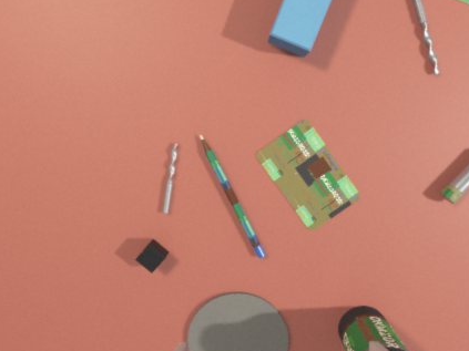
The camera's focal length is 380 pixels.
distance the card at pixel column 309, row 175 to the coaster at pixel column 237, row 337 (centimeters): 16
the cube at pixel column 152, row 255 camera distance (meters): 0.32
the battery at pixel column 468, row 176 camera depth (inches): 12
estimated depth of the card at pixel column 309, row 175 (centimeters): 33
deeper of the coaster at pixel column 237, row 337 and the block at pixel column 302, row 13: coaster
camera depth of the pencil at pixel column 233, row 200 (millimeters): 326
